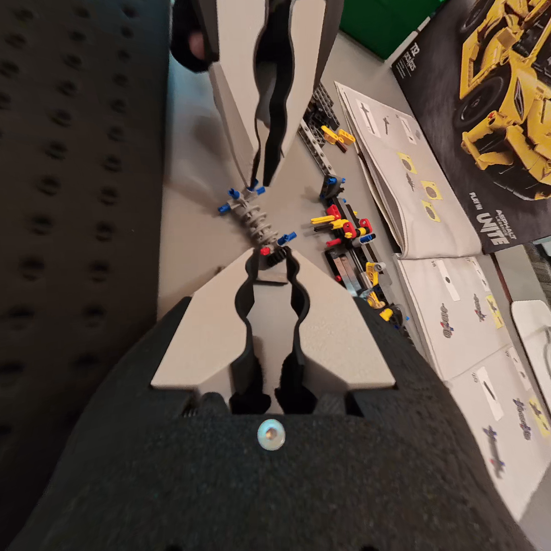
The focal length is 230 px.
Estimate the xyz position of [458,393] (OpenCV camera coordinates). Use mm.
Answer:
(187, 121, 236)

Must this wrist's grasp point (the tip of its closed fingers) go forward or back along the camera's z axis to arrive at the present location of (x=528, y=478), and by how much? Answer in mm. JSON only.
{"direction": "forward", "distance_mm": 94}

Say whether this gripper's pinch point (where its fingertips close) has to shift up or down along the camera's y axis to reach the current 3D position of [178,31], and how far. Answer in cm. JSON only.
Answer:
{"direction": "up", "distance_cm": 12.6}

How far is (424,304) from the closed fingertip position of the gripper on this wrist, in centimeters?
19.9

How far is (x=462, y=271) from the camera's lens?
0.315m

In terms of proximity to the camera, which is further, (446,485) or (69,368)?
(69,368)

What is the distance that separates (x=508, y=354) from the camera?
1.007ft

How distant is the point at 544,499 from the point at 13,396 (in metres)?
0.473

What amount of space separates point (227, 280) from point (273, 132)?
0.365ft

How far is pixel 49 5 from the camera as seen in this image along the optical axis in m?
0.140

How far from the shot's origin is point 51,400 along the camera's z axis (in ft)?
0.304

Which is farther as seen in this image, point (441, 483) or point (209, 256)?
point (209, 256)

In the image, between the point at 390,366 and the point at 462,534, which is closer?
the point at 462,534

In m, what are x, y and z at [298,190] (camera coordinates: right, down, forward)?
(0.022, -0.082, 0.223)

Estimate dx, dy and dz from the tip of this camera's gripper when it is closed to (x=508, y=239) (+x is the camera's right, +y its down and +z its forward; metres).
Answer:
(0.353, -0.039, 0.197)

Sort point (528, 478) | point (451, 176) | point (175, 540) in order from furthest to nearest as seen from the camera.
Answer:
1. point (451, 176)
2. point (528, 478)
3. point (175, 540)

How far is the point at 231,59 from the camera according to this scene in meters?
0.118

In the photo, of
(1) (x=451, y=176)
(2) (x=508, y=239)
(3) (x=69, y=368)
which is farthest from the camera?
(1) (x=451, y=176)

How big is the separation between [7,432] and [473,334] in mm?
393

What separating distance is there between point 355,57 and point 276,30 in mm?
348

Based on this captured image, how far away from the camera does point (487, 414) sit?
248 millimetres

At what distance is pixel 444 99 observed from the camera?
14.76 inches

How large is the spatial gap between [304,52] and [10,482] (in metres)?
0.238

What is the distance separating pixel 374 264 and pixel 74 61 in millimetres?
252

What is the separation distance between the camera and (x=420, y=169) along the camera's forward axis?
0.354 meters

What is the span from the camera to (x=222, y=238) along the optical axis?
17.1cm

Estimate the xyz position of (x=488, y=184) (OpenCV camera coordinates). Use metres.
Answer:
(0.327, -0.139, 0.354)
